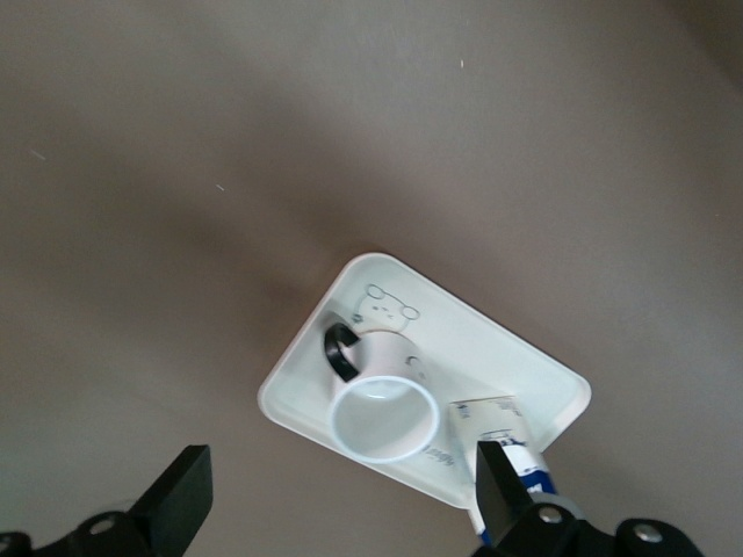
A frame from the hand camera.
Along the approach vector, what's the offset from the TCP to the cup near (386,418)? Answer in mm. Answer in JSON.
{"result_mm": 288}
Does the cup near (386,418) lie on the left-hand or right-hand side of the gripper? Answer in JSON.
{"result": "right"}
